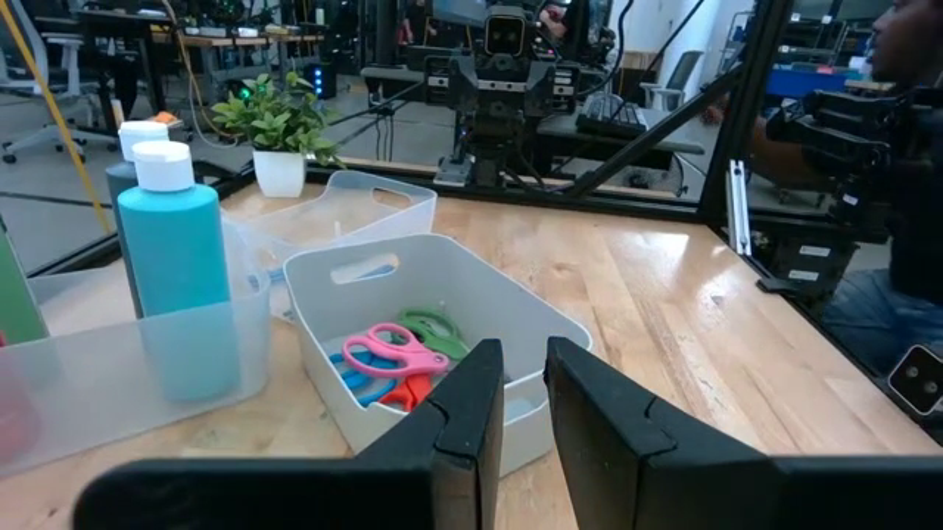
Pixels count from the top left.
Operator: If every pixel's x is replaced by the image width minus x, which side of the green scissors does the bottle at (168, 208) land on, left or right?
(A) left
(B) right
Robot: B
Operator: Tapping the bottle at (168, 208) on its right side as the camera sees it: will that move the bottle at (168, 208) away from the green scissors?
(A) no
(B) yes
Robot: B
